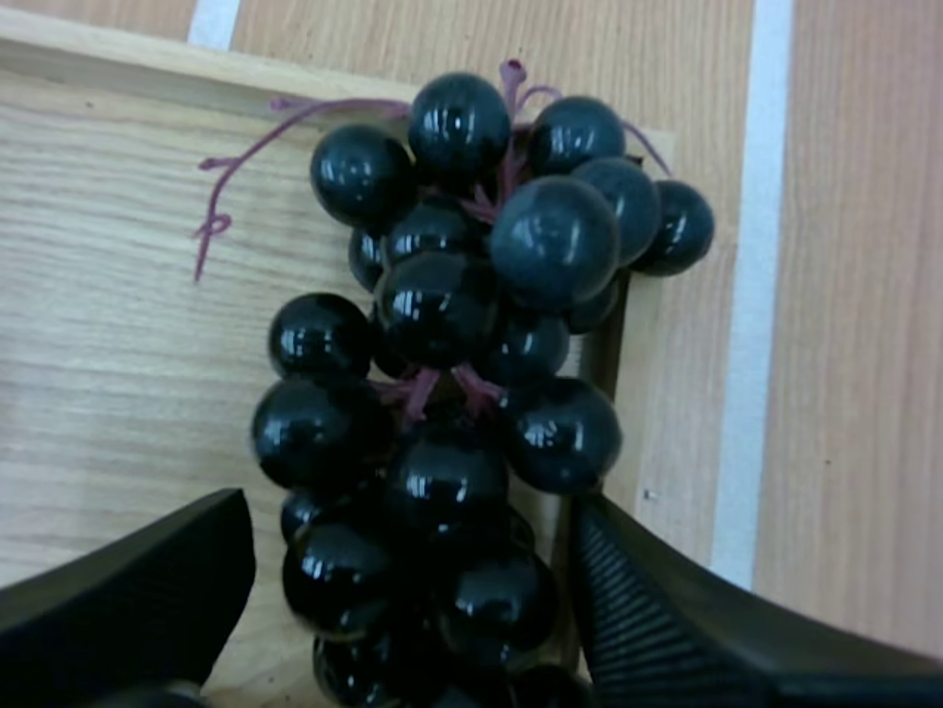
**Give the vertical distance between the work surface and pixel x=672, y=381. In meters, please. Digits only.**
0.000

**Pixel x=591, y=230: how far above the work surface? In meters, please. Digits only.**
0.069

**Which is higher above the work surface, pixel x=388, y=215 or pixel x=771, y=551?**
pixel x=388, y=215

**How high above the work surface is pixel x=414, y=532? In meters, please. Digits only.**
0.054

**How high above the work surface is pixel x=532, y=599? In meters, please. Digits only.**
0.058

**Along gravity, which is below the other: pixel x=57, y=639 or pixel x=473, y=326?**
pixel x=473, y=326

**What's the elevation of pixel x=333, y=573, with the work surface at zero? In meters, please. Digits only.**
0.058

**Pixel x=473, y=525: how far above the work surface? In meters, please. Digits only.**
0.053

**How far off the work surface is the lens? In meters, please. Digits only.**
0.153

